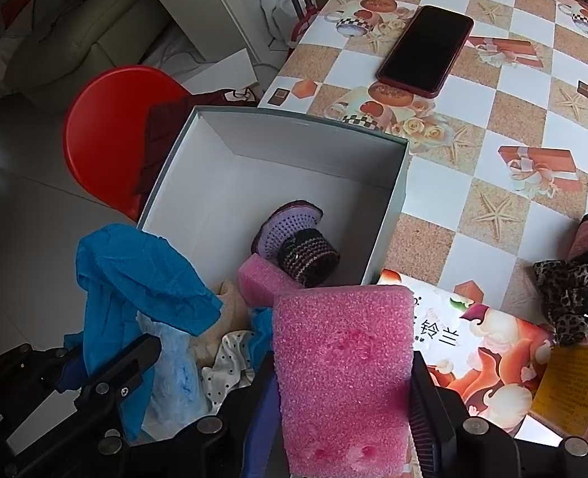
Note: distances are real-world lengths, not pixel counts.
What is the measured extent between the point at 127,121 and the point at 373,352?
0.771 m

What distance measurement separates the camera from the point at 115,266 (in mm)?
129

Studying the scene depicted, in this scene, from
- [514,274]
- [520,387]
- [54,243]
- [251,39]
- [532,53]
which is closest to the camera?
[520,387]

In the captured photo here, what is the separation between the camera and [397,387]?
9.6 centimetres

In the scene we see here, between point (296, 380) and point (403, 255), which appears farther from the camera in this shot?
point (403, 255)

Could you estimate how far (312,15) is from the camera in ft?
2.793

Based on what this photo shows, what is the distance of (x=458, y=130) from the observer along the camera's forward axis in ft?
1.071

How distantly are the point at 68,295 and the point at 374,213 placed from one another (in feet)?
4.502

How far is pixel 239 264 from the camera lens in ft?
1.166

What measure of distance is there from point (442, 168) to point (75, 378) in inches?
13.82

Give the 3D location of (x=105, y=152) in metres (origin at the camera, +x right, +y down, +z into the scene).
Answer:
(-0.423, -0.197, 0.666)

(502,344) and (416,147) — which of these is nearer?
(502,344)

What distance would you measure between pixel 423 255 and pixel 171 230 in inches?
9.76

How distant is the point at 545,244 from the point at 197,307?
0.317m

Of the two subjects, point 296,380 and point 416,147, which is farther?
point 416,147

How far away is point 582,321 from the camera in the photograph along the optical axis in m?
0.193

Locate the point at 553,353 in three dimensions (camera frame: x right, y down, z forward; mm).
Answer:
(196, 85, 196)

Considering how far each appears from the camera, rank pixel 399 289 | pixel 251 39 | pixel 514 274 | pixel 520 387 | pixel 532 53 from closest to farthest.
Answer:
pixel 399 289 < pixel 520 387 < pixel 514 274 < pixel 532 53 < pixel 251 39

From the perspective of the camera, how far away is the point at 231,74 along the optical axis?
0.918 m

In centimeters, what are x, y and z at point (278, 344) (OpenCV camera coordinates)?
(-0.5, 3.3, 10.3)

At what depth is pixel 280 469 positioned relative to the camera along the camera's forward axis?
9.29 inches

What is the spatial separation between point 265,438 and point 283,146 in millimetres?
289

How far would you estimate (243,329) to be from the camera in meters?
0.317
